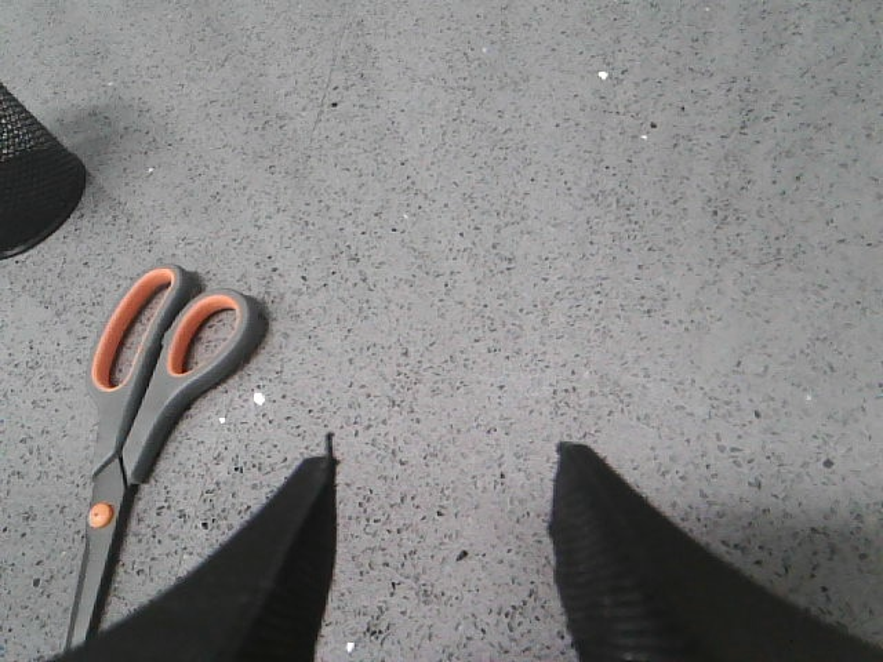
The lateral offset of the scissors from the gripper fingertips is 13.2 cm to the left.
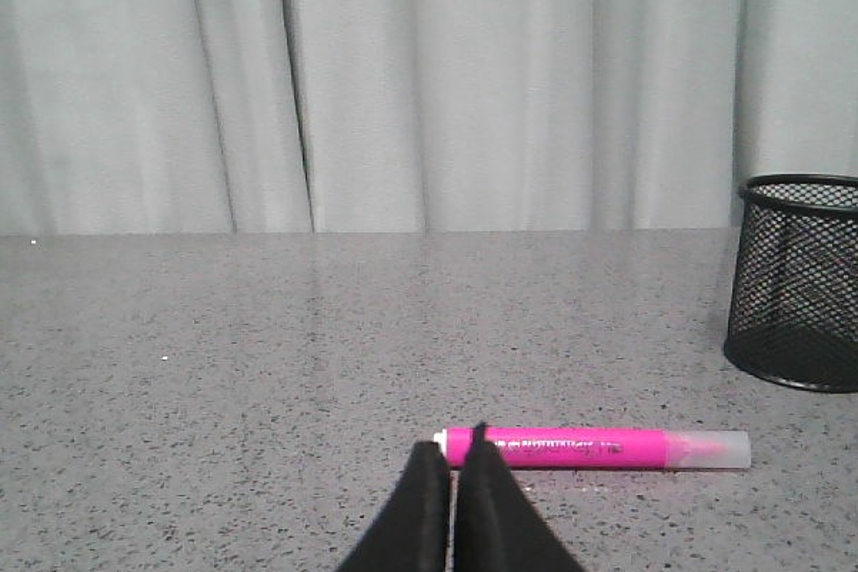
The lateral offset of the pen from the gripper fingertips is 3.6 cm to the right.
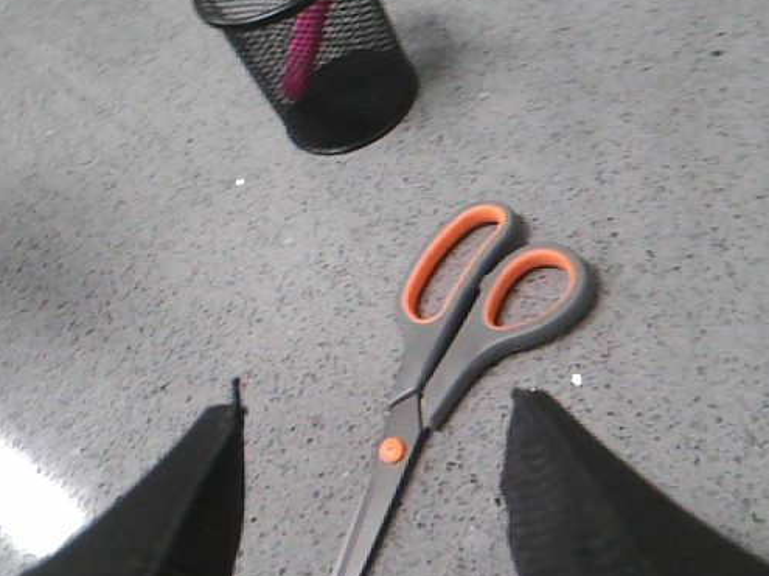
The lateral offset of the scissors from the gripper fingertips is 3.3 cm to the right.
